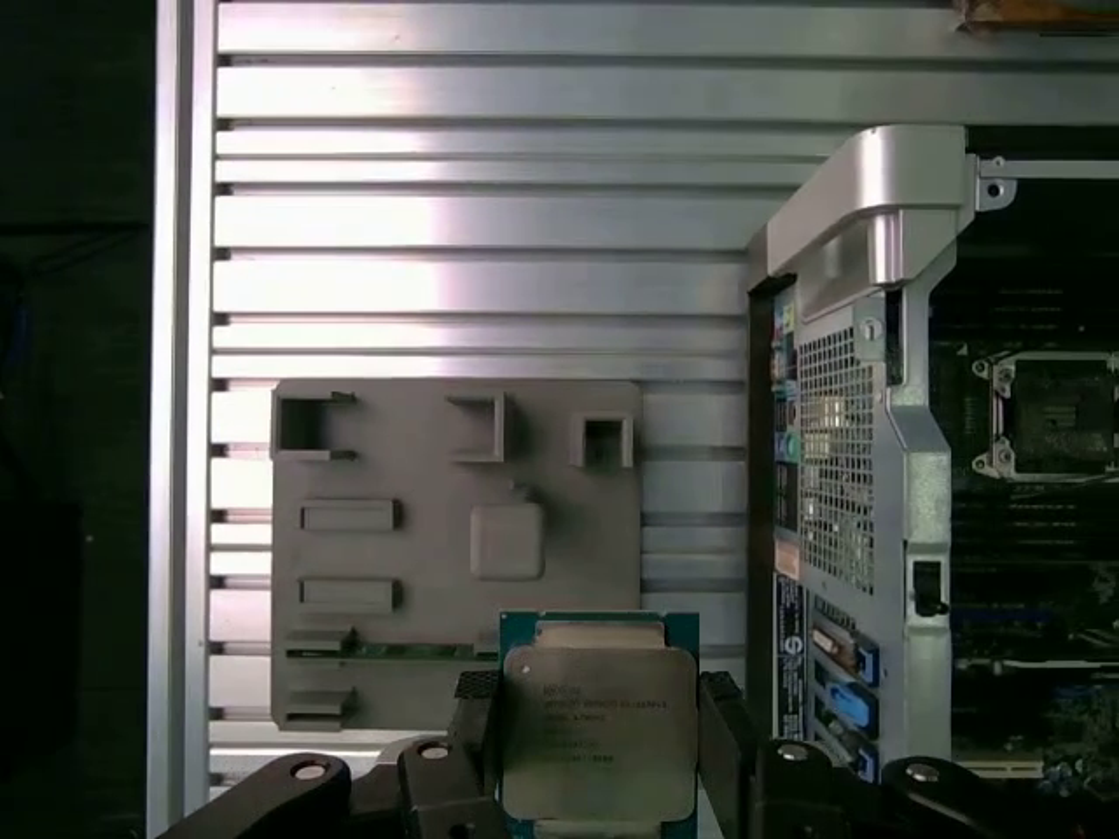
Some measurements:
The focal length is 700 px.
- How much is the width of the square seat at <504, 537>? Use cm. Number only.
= 2.8
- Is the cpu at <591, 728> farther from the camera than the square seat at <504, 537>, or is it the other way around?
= square seat
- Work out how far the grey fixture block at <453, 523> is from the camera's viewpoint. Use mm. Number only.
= 410
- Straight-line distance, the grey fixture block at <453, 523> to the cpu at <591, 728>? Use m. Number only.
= 0.269
